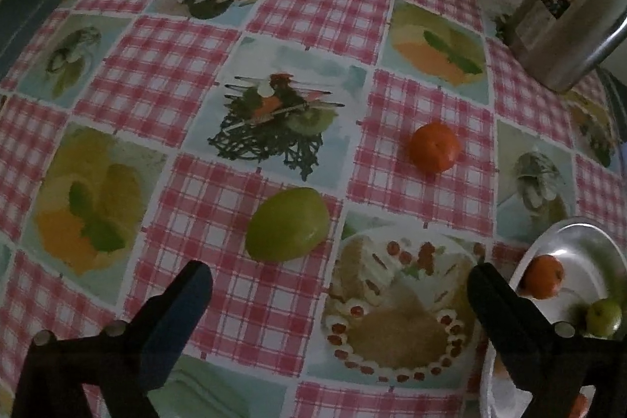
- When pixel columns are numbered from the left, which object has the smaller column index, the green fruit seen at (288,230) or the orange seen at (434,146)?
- the green fruit
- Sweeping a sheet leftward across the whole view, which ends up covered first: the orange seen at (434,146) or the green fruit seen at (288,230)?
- the orange
